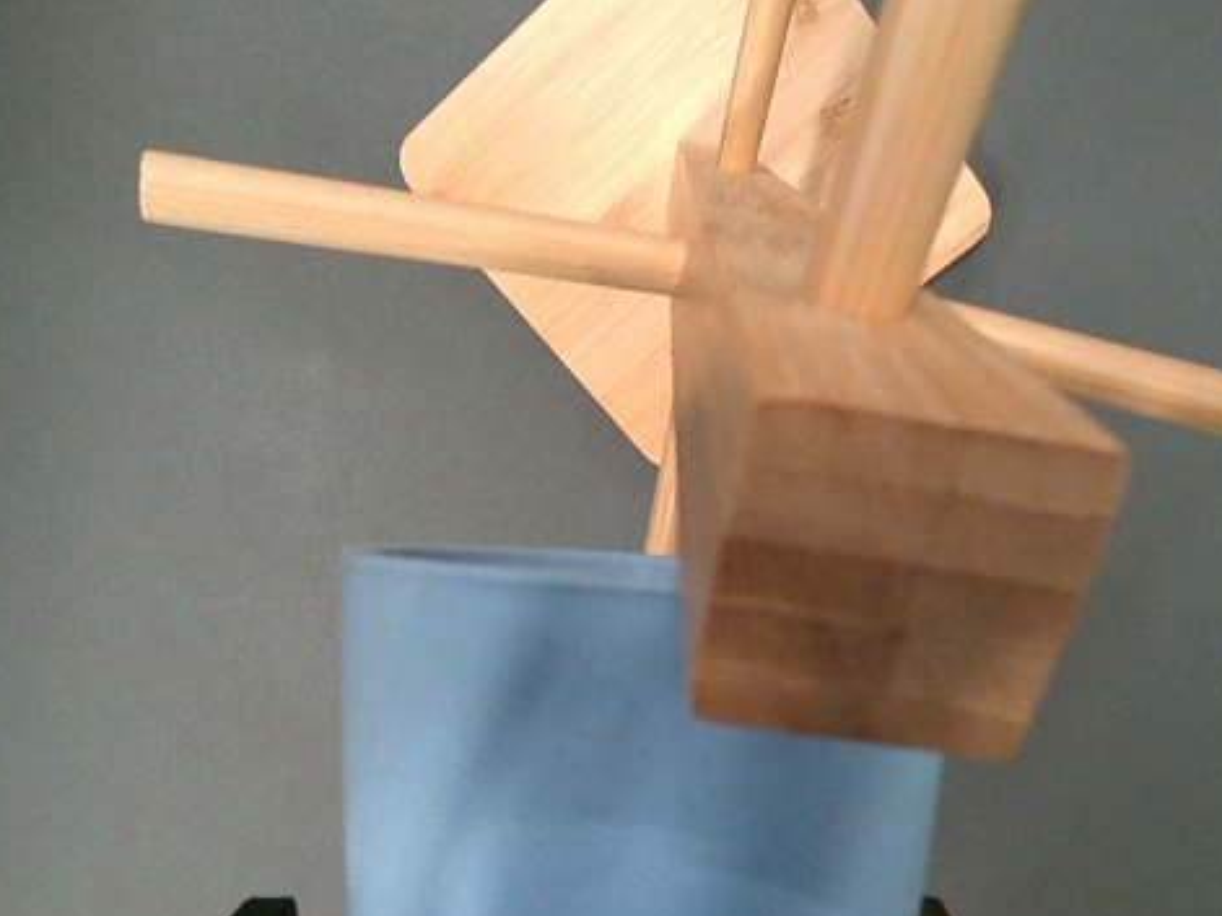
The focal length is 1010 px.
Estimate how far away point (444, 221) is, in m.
0.152
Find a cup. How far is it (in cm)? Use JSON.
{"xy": [636, 912], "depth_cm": 11.3}
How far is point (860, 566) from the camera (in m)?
0.074
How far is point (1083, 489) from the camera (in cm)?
7.0
